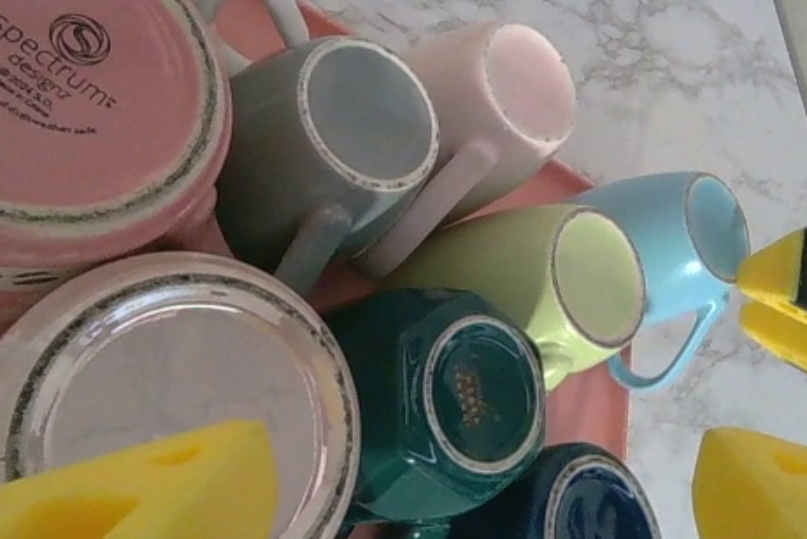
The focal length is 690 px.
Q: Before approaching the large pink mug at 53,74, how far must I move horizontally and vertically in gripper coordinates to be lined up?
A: left 94 mm, up 33 mm
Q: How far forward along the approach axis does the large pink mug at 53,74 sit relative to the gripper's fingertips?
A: about 75 mm
